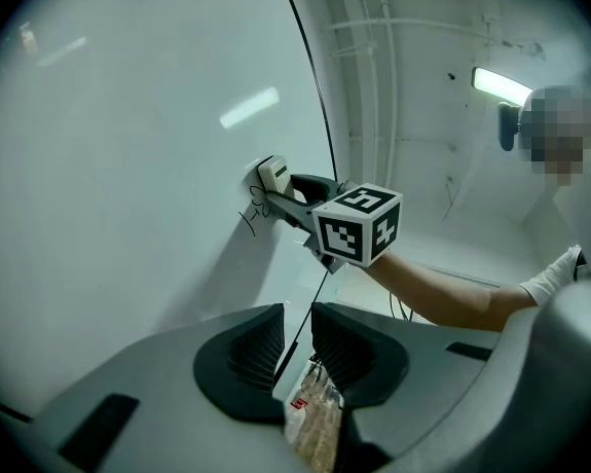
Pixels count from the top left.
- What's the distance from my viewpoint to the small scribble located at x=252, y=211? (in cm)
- The small scribble located at x=252, y=211 sits about 25.4cm away.
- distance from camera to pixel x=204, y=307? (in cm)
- About 20.4cm.
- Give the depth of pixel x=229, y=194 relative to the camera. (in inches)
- Maybe 8.2in.
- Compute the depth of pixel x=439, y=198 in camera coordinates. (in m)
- Roughly 1.882m from the viewpoint.
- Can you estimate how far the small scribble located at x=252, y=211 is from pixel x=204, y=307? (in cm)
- 17.2cm or so.
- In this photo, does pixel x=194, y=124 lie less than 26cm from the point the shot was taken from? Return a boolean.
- True
